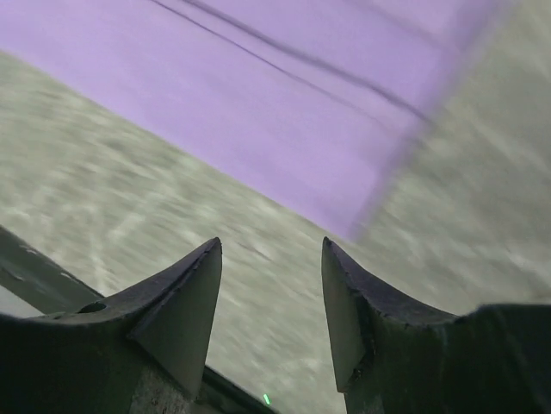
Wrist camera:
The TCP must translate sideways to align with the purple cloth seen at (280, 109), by 0.3 cm right.
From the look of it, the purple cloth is 22.2 cm from the camera.
